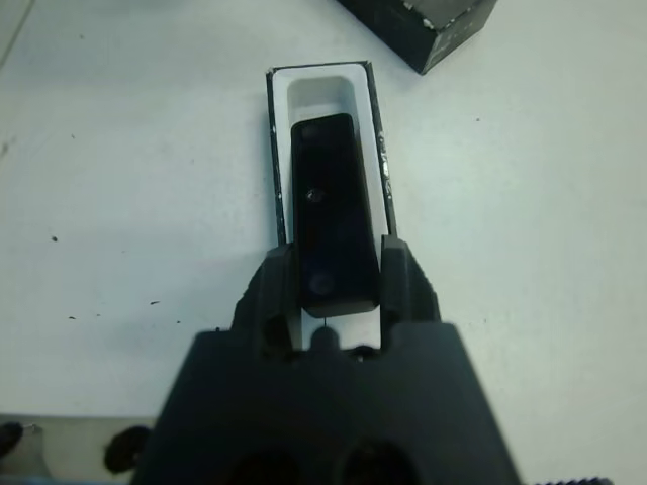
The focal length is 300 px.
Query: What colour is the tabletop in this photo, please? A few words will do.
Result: White or off-white
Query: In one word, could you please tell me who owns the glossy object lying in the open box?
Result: Unknown
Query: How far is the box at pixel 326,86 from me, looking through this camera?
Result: The camera is 5.7 in from the box at pixel 326,86.
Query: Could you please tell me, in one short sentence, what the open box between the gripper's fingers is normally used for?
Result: It is normally used to store and protect an item.
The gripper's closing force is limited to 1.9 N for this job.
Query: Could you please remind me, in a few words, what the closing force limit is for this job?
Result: 1.9 N
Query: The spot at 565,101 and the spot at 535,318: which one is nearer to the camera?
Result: The spot at 535,318 sits closer.
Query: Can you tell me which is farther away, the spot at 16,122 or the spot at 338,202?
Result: The spot at 16,122 is farther.
